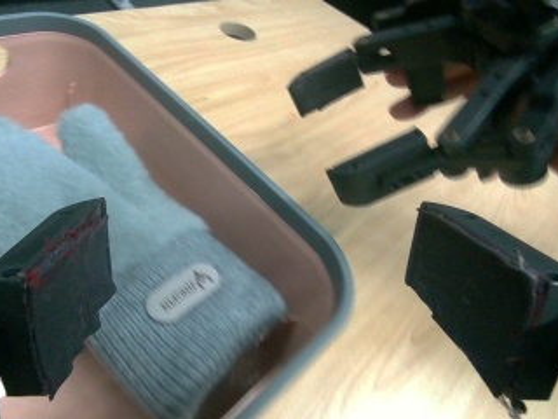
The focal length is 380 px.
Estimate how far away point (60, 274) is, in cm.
7.2
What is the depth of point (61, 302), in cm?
7.2
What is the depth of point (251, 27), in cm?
52.9
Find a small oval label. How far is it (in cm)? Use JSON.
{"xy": [185, 290], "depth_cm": 16.5}
